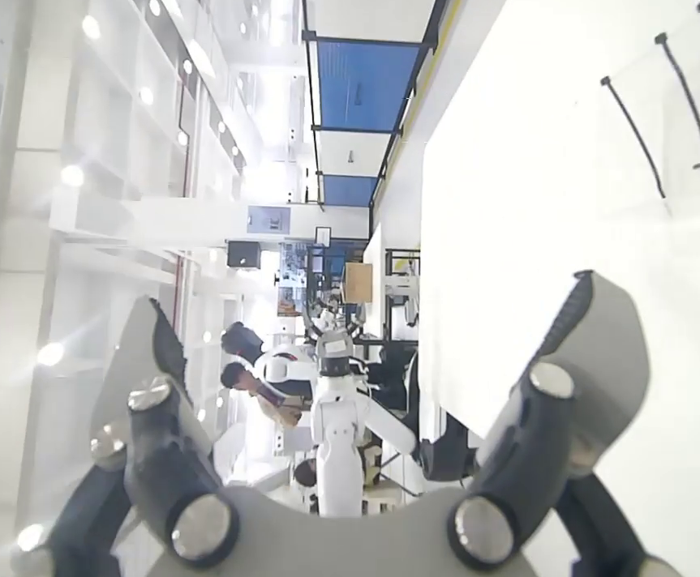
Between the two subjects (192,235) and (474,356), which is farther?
(192,235)

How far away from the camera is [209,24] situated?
4.905 meters

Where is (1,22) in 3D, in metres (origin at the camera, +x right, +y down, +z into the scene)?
(-3.314, -2.545, 3.419)

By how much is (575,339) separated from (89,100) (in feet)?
17.595

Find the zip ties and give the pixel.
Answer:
(695,113)

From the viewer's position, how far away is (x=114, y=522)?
7.7cm

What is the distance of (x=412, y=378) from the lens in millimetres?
2333

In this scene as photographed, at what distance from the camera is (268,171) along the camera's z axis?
19.131ft

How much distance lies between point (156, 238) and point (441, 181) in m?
5.037

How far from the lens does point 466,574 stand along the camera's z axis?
0.053m

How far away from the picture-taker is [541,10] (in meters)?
0.390

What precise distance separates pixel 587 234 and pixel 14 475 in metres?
4.949

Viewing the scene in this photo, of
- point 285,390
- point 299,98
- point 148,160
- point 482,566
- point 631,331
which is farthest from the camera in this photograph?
point 299,98

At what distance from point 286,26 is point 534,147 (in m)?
5.767

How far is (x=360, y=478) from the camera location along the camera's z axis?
68.4 centimetres

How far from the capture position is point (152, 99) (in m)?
4.736

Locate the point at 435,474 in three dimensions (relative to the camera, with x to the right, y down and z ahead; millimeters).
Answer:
(455, 947, 1887)

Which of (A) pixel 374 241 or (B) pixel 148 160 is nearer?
(A) pixel 374 241
